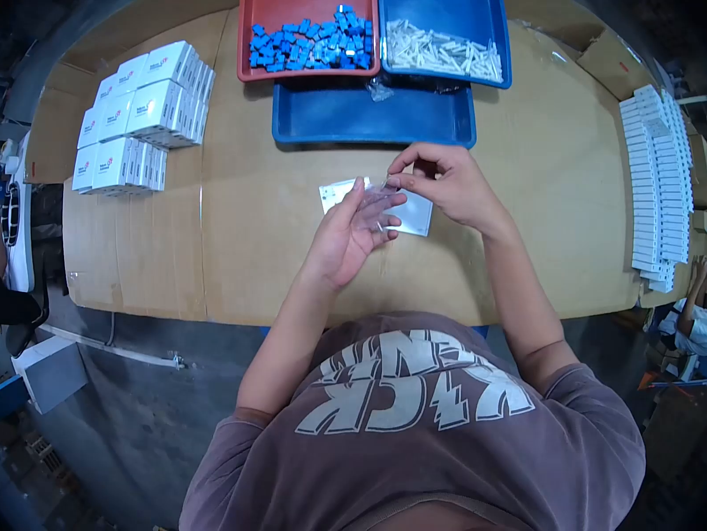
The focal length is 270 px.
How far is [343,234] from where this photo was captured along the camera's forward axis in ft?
1.082

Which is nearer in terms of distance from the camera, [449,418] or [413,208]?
[449,418]

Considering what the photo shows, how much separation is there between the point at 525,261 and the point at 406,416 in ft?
0.767

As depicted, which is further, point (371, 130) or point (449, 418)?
point (371, 130)

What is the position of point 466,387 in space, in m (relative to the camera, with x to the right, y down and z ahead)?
(0.119, 0.125, 0.245)

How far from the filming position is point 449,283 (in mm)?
487

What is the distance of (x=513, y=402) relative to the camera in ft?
0.691

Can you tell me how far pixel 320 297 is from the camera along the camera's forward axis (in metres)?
0.353

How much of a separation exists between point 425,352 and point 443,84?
462 mm

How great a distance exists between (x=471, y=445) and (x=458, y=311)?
33.7 centimetres

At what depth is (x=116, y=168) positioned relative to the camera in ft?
1.004

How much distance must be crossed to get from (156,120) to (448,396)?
550 mm

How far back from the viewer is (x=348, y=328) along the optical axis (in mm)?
403

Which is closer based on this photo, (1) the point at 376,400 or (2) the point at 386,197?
(1) the point at 376,400

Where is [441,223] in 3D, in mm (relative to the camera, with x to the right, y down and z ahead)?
(160, -76, 476)

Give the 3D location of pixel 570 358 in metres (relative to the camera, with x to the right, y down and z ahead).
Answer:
(0.313, 0.129, 0.280)

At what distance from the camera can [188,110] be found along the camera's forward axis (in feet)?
1.215

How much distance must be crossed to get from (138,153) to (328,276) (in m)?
0.422

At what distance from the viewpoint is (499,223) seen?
27.7 centimetres

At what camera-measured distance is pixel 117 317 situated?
1.210 m

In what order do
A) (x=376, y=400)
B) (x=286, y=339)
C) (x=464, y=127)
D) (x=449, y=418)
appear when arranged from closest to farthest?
1. (x=449, y=418)
2. (x=376, y=400)
3. (x=286, y=339)
4. (x=464, y=127)

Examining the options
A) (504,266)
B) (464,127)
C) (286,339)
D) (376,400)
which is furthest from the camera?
(464,127)

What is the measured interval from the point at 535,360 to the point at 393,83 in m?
0.529
